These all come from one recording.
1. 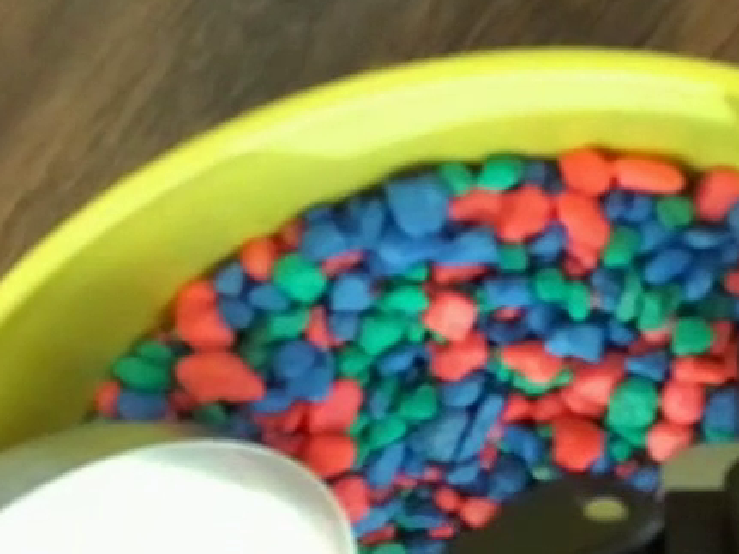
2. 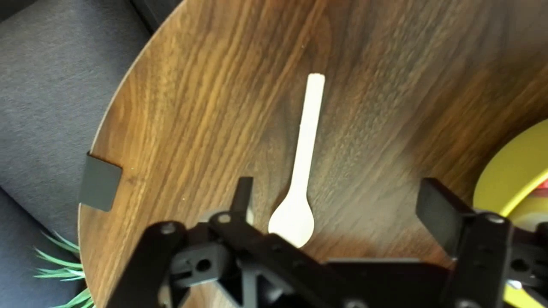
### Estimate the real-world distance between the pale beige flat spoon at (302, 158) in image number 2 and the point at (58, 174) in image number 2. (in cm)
Roughly 110.1 cm in a straight line.

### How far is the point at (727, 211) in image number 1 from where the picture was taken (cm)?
16.2 cm.

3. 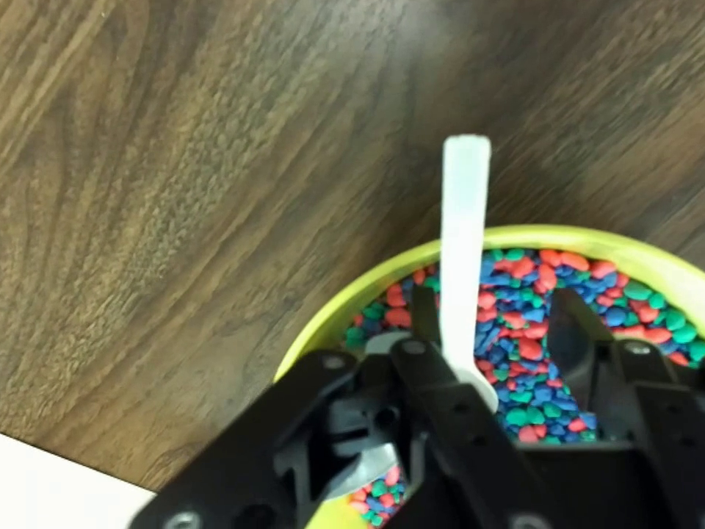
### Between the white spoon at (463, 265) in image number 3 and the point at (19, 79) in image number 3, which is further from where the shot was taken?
The point at (19, 79) in image number 3 is deeper.

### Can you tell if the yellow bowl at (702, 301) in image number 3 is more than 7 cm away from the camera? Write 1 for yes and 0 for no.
1

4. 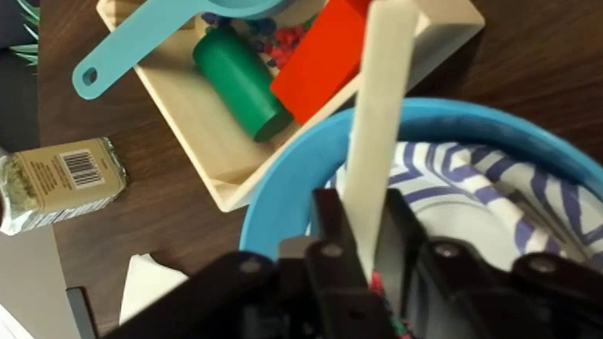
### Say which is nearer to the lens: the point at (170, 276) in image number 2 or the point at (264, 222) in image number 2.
The closer one is the point at (170, 276) in image number 2.

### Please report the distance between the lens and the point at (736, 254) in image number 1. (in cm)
16.5 cm or so.

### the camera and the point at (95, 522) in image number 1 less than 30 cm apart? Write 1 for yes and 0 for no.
1

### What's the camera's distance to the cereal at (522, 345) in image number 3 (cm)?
Maybe 19.7 cm.

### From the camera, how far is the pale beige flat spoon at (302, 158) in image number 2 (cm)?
Around 23.3 cm.

